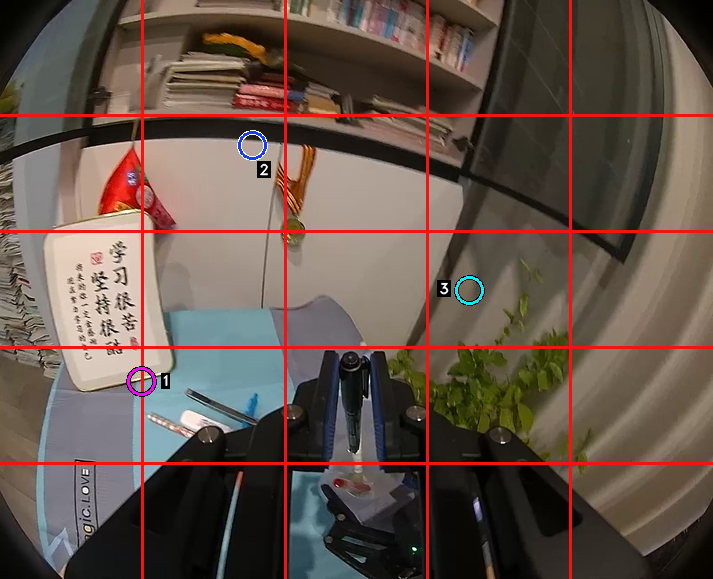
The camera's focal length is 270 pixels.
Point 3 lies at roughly 86.9 centimetres from the camera.
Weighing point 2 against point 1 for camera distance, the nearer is point 1.
